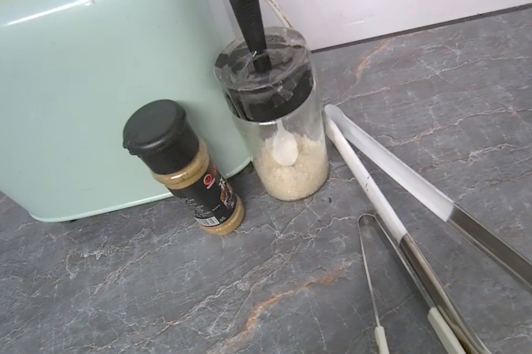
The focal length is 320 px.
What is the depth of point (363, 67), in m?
0.36
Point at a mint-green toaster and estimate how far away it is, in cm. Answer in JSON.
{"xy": [18, 75], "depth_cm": 19.0}
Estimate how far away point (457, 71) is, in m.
0.33
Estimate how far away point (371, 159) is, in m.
0.28
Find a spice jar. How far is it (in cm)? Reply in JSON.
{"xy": [160, 139], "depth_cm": 18.9}
